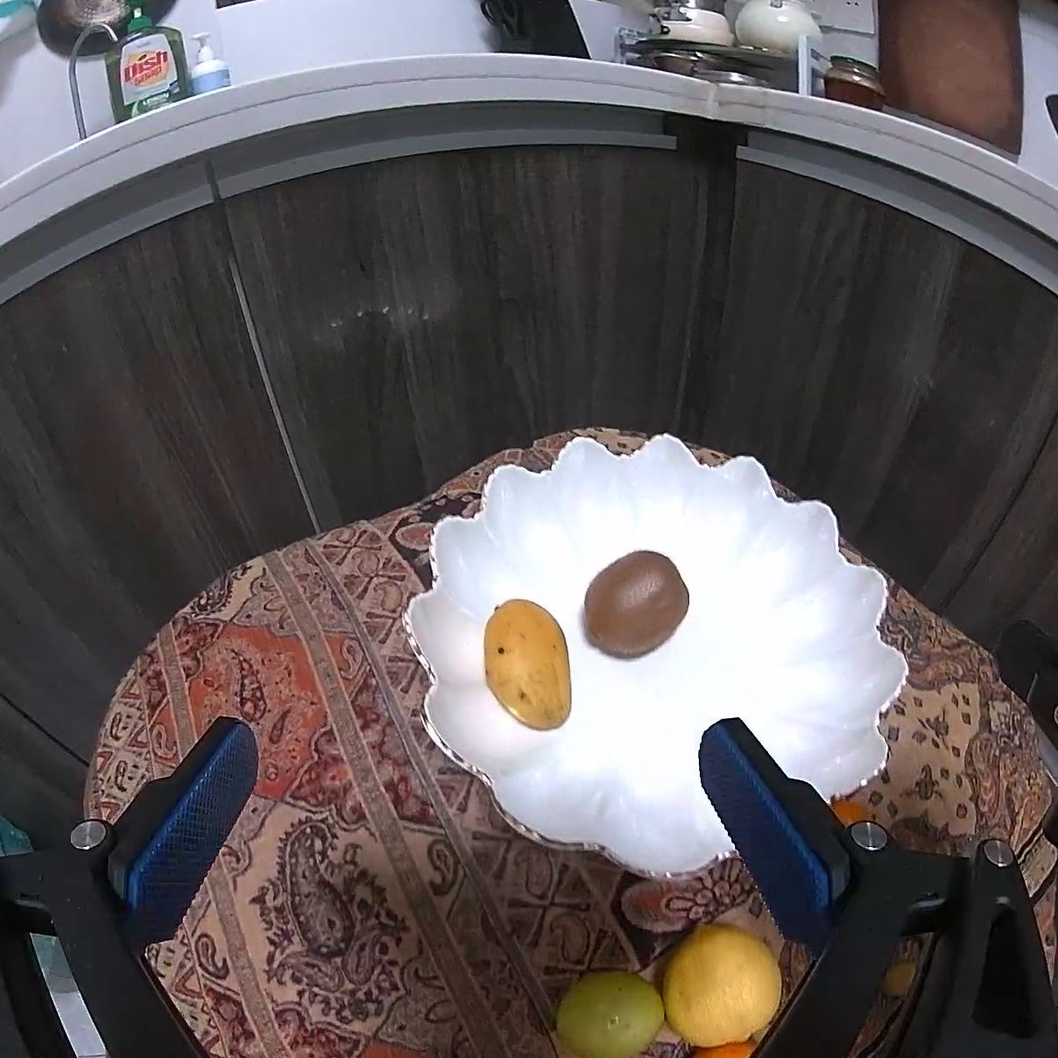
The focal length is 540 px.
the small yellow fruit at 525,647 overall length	7.1 centimetres
